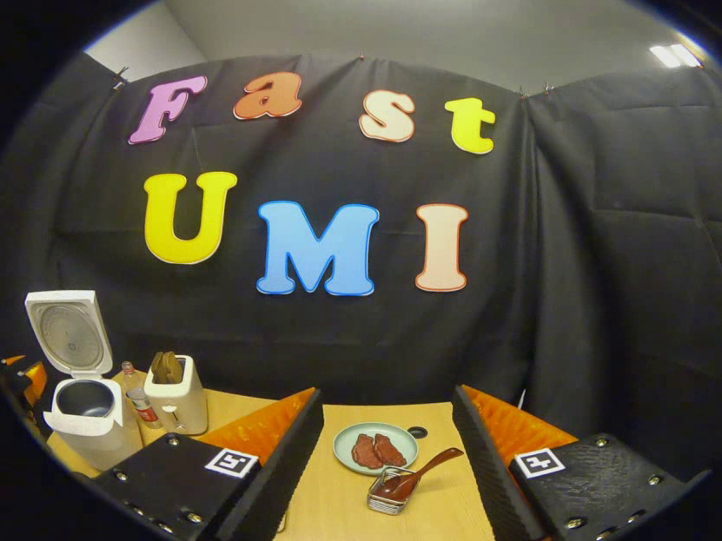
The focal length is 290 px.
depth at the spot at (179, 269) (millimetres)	713
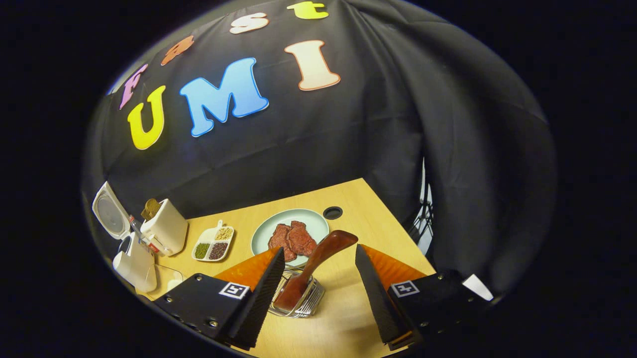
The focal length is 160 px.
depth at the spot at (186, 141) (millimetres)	469
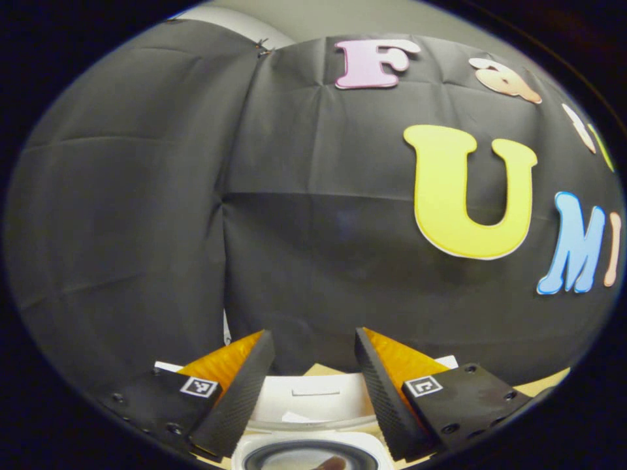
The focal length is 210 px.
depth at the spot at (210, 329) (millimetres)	599
